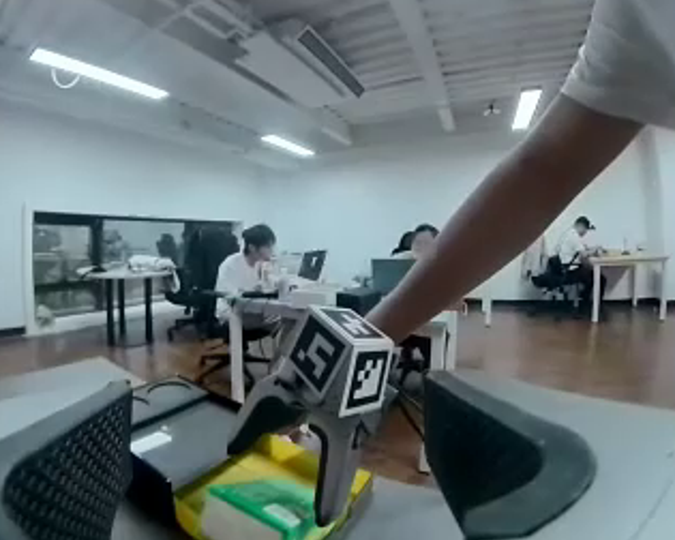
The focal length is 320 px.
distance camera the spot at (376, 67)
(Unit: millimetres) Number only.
3108
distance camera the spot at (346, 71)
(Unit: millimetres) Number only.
2857
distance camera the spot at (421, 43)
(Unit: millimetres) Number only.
2406
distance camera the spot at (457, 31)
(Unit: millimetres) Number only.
2410
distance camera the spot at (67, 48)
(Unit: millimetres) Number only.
1897
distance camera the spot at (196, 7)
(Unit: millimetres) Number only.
1655
